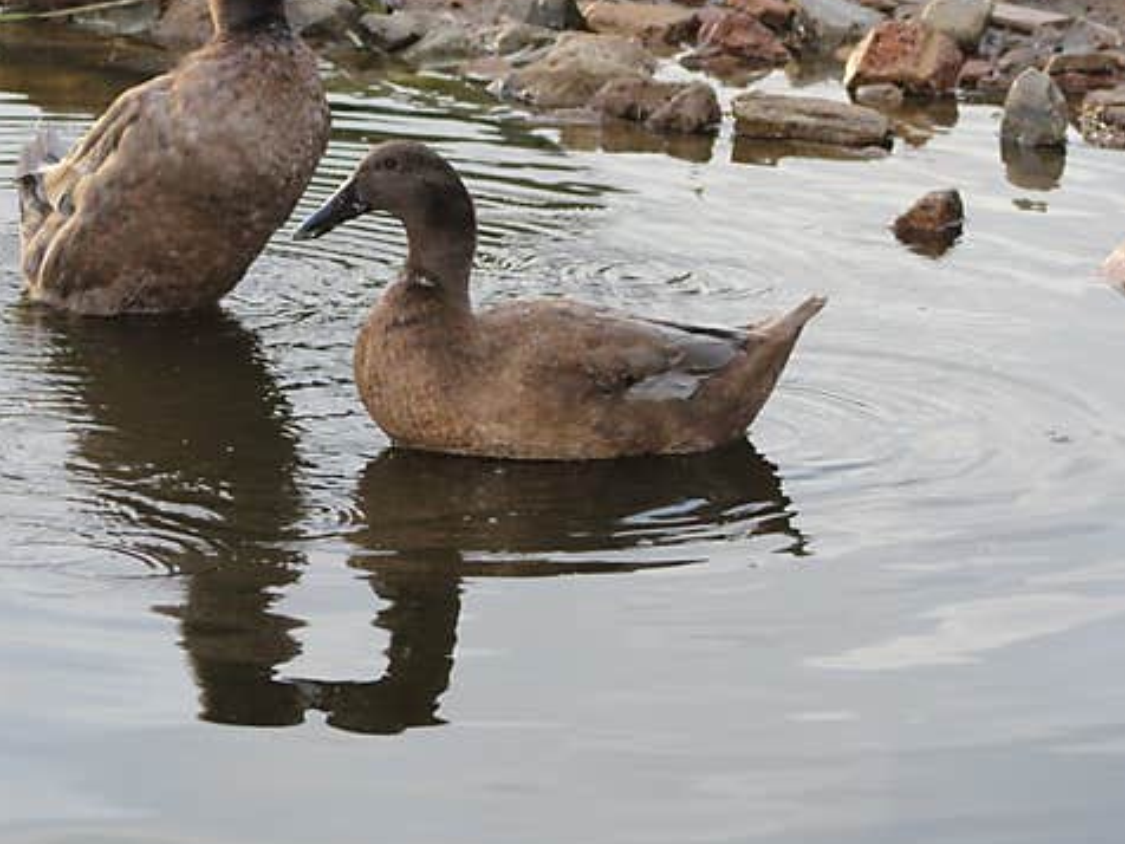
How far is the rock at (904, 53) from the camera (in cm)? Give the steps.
Endpoints: (850, 54), (964, 63)
Real size ≈ 38.4 cm
Size in pixels = √((964 − 850)² + (63 − 54)²) = 114 px
Focal length ≈ 3350 px
Depth = focal length × real size / size in pixels = 3350 × 38.4 / 114 = 1128.4 cm
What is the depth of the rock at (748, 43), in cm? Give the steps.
Endpoints: (694, 43), (792, 55)
Real size ≈ 34.2 cm
Size in pixels = √((792 − 694)² + (55 − 43)²) = 99 px
Depth = focal length × real size / size in pixels = 3350 × 34.2 / 99 = 1157.3 cm
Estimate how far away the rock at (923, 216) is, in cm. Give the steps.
Endpoints: (892, 221), (965, 221)
Real size ≈ 19.8 cm
Size in pixels = 965 − 892 = 73 px
Depth = focal length × real size / size in pixels = 3350 × 19.8 / 73 = 908.6 cm
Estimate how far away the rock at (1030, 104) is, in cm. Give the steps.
Endpoints: (1034, 67), (1034, 152)
Real size ≈ 26.5 cm
Size in pixels = 152 − 67 = 85 px
Depth = focal length × real size / size in pixels = 3350 × 26.5 / 85 = 1044.4 cm
